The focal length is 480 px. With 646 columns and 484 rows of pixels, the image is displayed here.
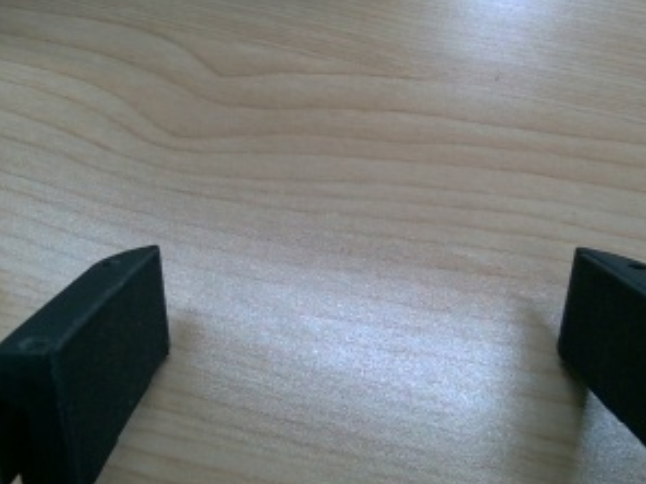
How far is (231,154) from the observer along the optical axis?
0.168 meters

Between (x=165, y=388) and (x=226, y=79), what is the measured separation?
0.118 meters

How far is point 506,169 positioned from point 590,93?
2.14 inches

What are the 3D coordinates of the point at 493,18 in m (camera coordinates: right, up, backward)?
(0.074, 0.096, -0.205)

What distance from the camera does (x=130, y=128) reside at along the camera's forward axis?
174 mm

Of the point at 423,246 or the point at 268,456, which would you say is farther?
the point at 423,246

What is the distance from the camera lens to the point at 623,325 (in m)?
0.084

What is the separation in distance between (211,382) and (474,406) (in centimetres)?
7.3

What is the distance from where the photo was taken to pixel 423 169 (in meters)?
0.167

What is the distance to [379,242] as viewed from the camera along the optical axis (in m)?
0.153

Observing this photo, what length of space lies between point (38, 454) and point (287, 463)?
7.1 cm

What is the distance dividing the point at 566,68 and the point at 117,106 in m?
0.178

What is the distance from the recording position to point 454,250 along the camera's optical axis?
15.3 cm

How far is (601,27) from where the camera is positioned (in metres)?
0.204

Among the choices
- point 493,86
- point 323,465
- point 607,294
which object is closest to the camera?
point 607,294

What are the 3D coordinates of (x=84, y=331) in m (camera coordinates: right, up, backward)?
(-0.035, -0.013, -0.070)

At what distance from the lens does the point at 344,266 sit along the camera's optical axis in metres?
0.148

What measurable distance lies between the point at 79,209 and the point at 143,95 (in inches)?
2.10

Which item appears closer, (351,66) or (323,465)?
(323,465)

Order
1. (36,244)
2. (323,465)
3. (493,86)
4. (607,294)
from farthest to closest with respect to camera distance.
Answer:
(493,86) → (36,244) → (323,465) → (607,294)

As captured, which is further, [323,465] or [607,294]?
[323,465]

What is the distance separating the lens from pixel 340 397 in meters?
0.131

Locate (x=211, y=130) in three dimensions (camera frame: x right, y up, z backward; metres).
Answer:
(-0.041, 0.041, -0.173)
